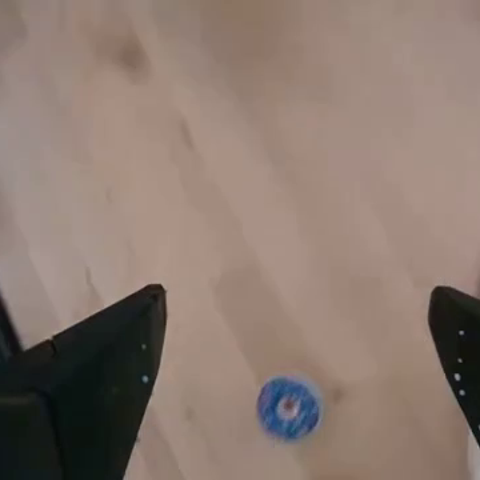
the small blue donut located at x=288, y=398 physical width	47 millimetres.
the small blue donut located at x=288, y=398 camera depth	318 millimetres.
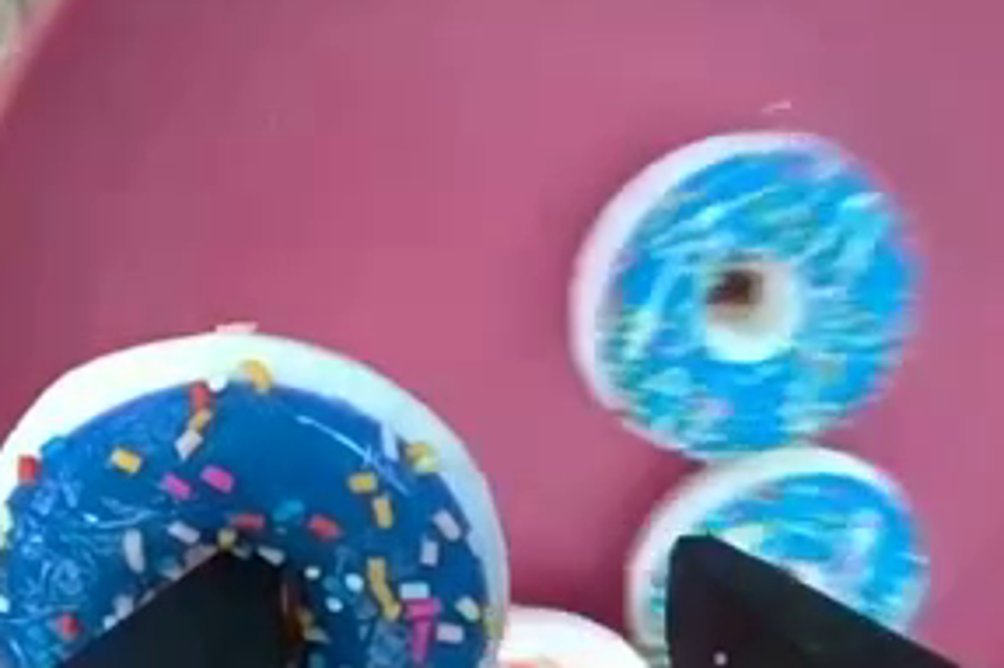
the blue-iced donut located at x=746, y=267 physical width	48 millimetres.
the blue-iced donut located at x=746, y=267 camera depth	162 millimetres.
